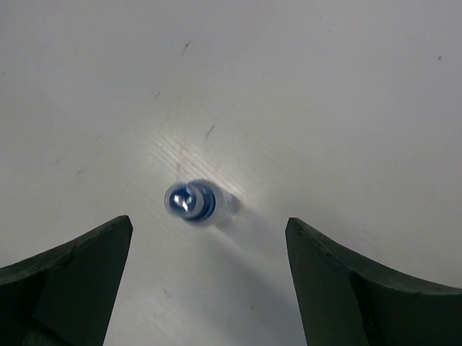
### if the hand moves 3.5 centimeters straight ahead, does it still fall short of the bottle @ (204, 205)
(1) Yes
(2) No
(2)

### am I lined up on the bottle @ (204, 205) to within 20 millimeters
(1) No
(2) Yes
(2)

